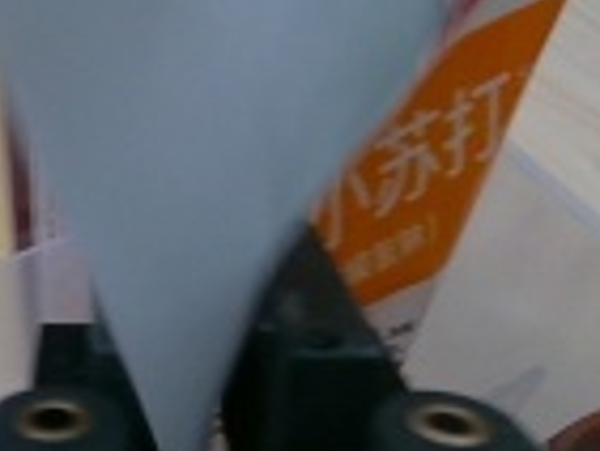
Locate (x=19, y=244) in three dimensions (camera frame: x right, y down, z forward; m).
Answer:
(-0.064, 0.004, 0.203)

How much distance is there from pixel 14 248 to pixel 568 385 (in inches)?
4.89

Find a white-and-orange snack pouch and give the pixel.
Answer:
(308, 57)

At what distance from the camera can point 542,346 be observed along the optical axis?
0.217 m

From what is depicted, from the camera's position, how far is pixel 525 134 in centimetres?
35.9

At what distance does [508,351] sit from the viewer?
22.5cm

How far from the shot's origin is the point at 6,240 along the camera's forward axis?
20.6cm

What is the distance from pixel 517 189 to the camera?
0.688 feet

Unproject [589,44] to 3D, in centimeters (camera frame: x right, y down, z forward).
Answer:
(11.3, -7.3, 40.2)

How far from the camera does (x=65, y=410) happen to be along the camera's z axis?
2.86 inches

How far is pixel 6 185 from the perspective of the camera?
19.1 centimetres

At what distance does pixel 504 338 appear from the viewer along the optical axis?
22.6 centimetres
